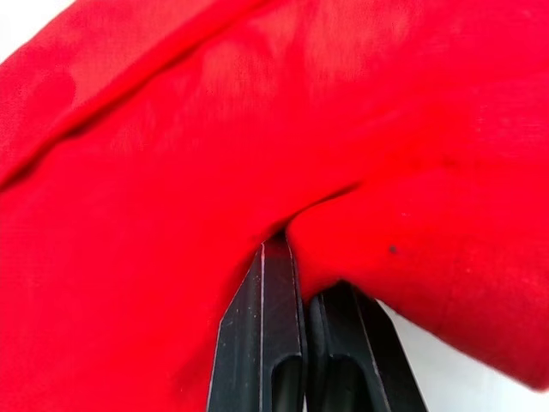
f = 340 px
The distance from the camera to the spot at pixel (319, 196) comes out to 0.080 m.
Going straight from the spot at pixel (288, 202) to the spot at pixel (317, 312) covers 0.029 m.
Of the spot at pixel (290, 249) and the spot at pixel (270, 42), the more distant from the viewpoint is the spot at pixel (270, 42).
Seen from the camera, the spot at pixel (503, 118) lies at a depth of 0.064 m.
